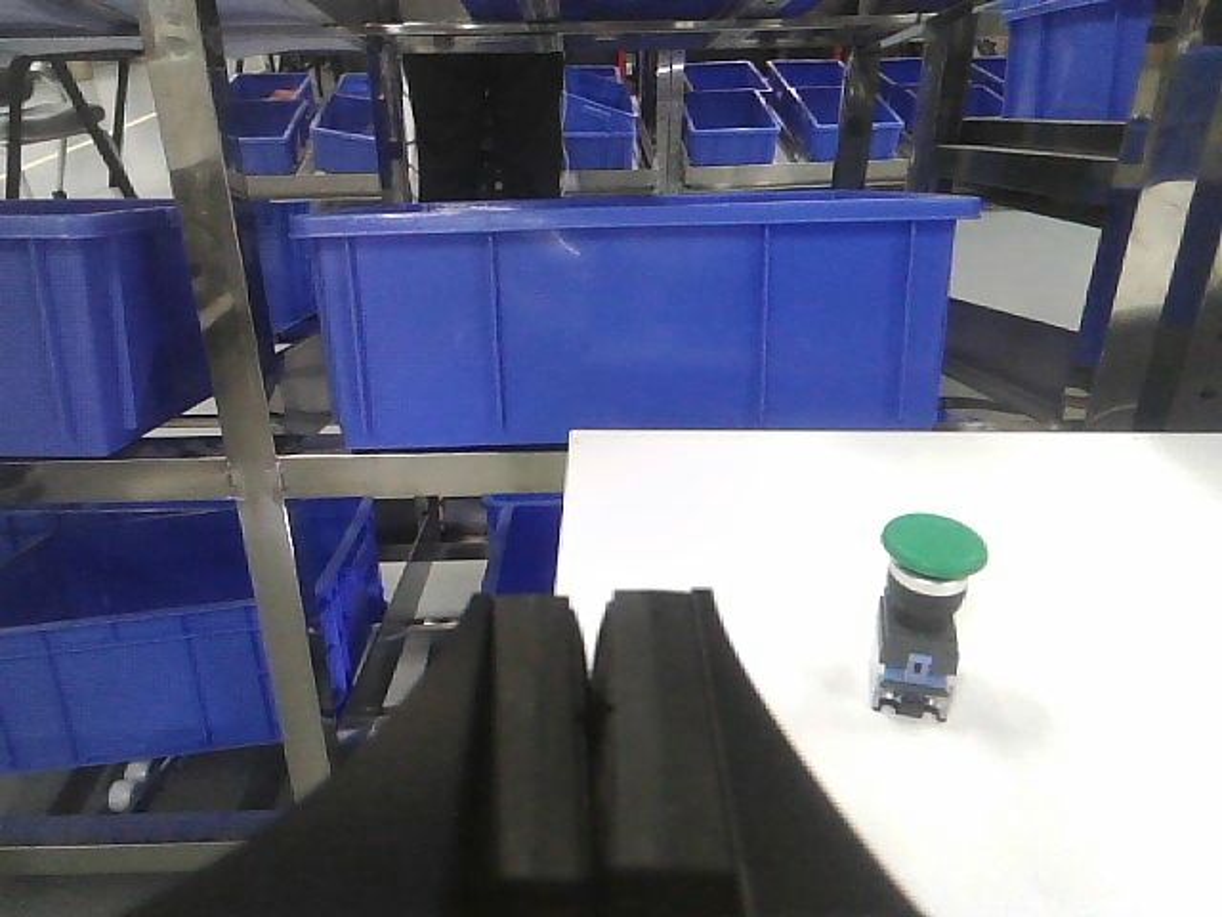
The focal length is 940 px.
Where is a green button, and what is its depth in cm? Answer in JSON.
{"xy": [930, 545], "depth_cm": 35.1}
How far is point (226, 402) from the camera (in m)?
0.672
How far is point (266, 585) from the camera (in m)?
0.742
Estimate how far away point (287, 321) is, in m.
1.177
